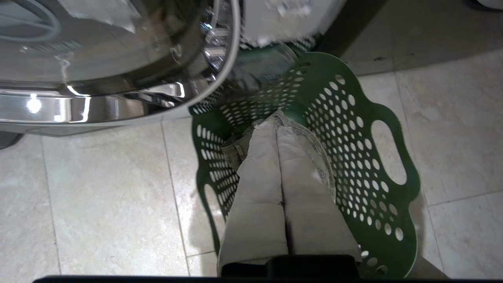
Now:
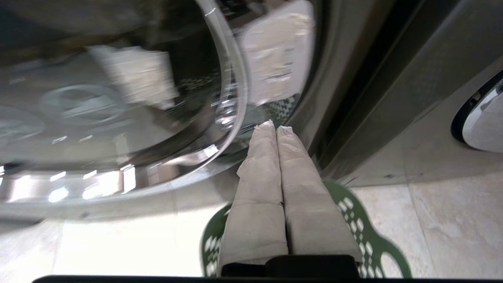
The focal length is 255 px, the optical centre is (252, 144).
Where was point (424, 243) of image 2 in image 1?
[406, 128]
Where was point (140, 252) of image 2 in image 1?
[131, 161]
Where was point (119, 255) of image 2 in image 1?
[110, 165]
